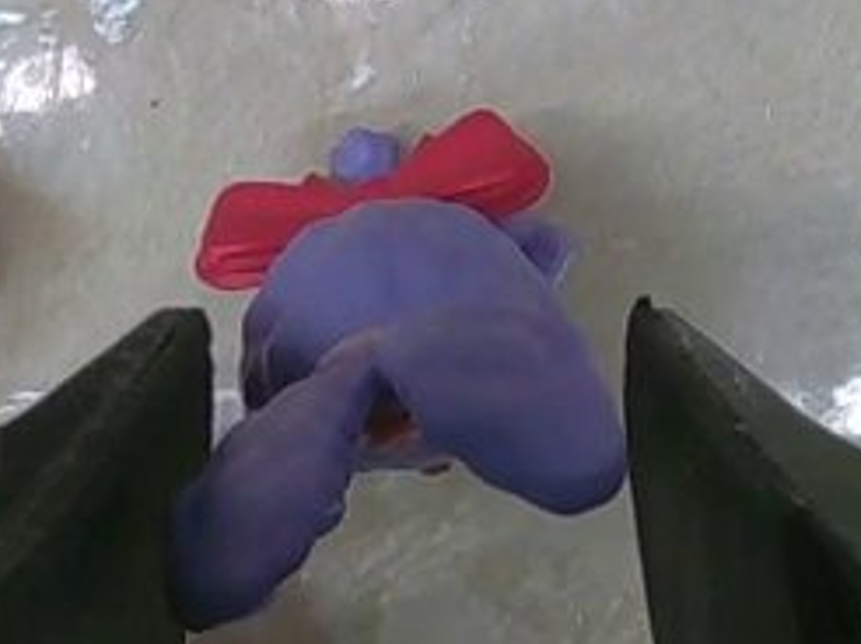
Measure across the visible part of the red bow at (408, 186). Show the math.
Actual span ≈ 4.2 cm
Opposite edges: (201, 244), (538, 150)
Span in pixels = sqrt((538 - 201)^2 + (244 - 150)^2) = 350 px
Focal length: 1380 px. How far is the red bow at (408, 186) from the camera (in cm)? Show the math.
Distance = focal length * actual span / span in pixels = 1380 * 4.2 / 350 = 16.6 cm
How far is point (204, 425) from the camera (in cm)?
14.4
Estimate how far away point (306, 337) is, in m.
0.134
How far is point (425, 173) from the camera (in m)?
0.166
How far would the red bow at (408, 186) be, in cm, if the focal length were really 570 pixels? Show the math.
Distance = focal length * actual span / span in pixels = 570 * 4.2 / 350 = 6.8 cm
